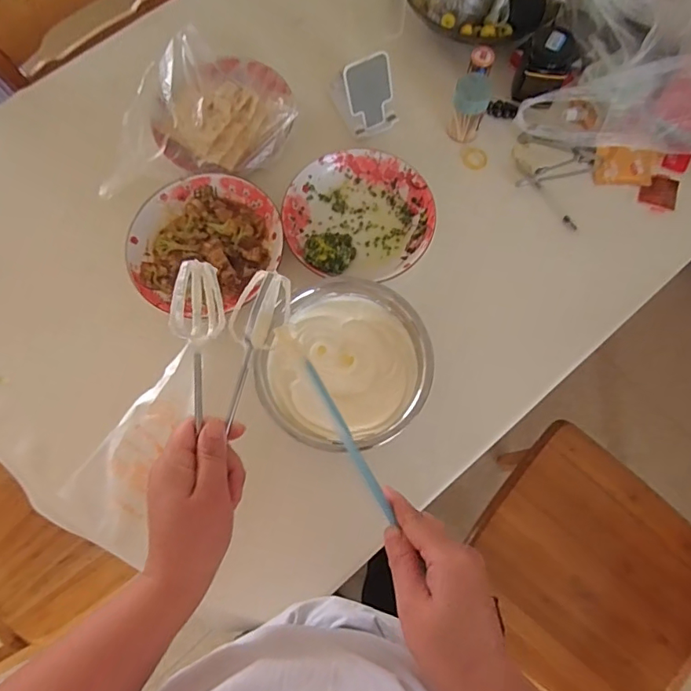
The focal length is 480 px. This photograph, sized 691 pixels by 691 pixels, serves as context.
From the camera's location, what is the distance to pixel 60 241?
64.0 centimetres

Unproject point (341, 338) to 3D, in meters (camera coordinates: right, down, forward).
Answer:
(-0.004, -0.009, 0.572)

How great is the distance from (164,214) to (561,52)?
1.862ft

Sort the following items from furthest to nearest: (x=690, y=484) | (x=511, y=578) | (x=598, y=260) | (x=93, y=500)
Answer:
(x=690, y=484), (x=511, y=578), (x=598, y=260), (x=93, y=500)

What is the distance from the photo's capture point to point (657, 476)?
3.976 ft

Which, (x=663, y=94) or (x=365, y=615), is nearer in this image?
(x=365, y=615)

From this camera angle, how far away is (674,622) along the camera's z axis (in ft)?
2.570

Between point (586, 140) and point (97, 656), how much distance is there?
76.8cm

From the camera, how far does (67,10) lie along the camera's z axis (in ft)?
2.716

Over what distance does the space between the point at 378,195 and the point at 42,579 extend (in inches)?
33.28

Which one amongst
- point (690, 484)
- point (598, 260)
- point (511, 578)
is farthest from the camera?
point (690, 484)

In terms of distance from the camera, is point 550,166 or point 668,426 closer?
point 550,166

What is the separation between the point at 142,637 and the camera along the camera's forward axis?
0.990ft

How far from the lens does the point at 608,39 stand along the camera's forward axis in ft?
2.259

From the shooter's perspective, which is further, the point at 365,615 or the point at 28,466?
the point at 28,466

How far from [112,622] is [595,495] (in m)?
0.800

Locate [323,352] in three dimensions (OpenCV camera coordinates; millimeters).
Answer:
(-26, 9, 560)

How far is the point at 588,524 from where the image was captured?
0.839 meters

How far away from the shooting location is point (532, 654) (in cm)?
79.1

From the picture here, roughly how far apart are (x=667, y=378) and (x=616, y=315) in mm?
747

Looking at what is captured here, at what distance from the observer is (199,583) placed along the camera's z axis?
1.063 feet

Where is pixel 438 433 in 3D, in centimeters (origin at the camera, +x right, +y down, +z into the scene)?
(11.2, 10.6, 58.4)

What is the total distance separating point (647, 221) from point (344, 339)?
0.441 metres
